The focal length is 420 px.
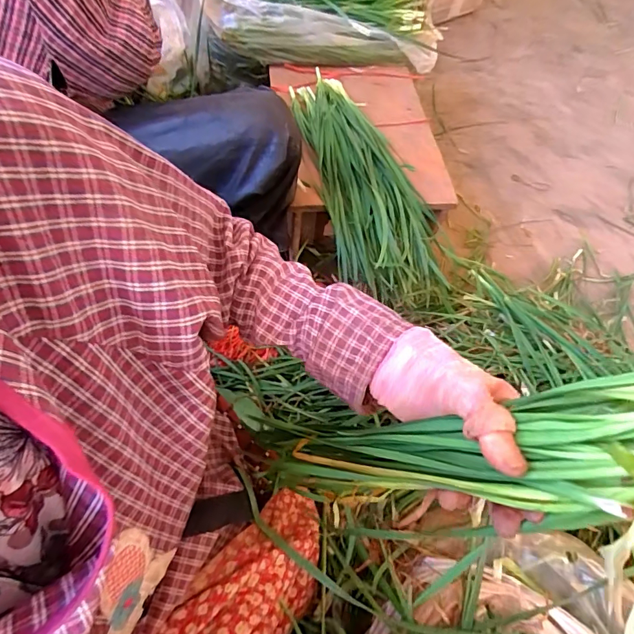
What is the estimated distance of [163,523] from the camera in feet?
1.03

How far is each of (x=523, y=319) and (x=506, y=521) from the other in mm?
521

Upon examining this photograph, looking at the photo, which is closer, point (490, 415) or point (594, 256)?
point (490, 415)

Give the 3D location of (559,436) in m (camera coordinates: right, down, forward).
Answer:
(0.139, 0.068, 0.239)

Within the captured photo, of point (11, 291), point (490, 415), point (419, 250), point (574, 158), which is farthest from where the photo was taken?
point (574, 158)

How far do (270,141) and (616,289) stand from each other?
922mm

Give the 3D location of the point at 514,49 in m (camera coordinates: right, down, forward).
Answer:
(0.695, -0.941, 1.469)

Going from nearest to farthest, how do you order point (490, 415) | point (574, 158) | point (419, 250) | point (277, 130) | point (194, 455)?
1. point (490, 415)
2. point (194, 455)
3. point (277, 130)
4. point (419, 250)
5. point (574, 158)

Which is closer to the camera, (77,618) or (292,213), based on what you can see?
(77,618)

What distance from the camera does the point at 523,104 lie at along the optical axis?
1.38 metres

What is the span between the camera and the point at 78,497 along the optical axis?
213 mm

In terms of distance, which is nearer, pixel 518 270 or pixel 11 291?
pixel 11 291

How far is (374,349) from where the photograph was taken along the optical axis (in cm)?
32.8

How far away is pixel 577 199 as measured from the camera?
1.20 m

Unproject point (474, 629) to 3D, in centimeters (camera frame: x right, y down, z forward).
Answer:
(16.6, 33.0, 44.0)

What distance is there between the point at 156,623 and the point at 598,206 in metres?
1.38

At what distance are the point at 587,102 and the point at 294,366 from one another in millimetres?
1405

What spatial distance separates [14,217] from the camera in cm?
18.1

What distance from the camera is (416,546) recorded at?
0.51 metres

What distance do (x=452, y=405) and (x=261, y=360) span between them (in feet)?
1.82

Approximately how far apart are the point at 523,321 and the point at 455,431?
1.602ft

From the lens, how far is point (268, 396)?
0.75 m

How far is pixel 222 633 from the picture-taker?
0.37 metres
